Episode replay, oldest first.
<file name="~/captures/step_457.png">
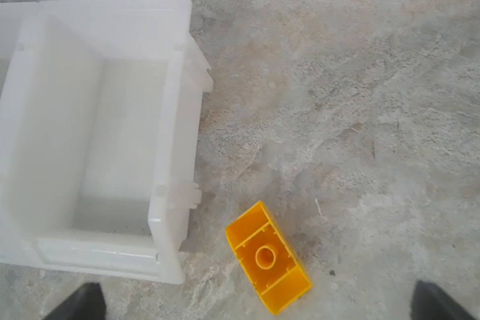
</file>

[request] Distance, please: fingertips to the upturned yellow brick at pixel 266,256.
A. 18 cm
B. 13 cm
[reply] B
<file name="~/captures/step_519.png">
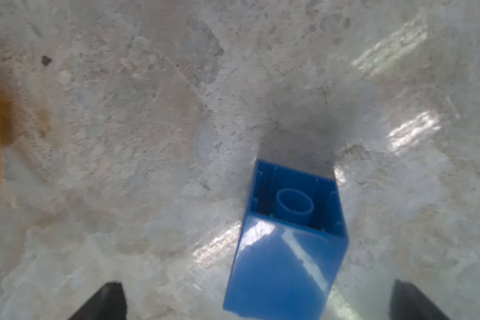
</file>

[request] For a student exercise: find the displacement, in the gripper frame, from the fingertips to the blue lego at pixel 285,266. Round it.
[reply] 1 cm right / 0 cm up / 1 cm forward
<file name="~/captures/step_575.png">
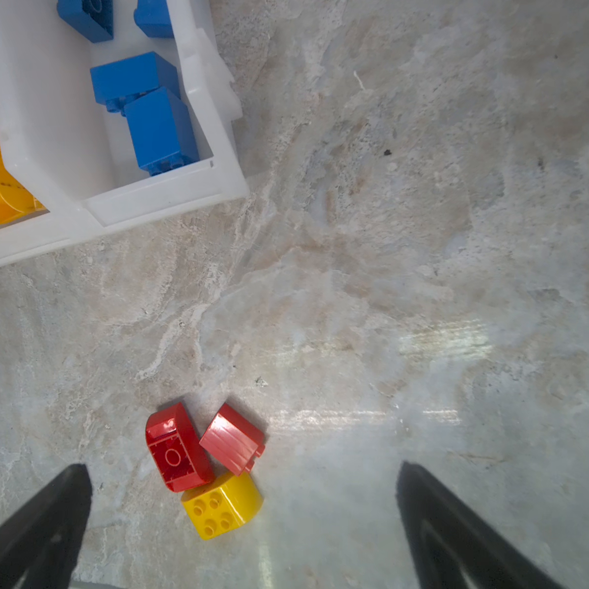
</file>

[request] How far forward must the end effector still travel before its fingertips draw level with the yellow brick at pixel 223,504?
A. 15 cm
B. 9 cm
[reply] B
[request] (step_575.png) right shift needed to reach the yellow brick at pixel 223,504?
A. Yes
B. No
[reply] B
